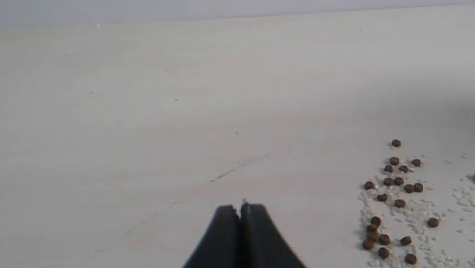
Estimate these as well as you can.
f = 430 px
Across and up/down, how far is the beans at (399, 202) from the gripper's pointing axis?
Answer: Right 13.0 cm and down 11.2 cm
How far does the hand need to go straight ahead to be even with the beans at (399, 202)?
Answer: 20.4 cm
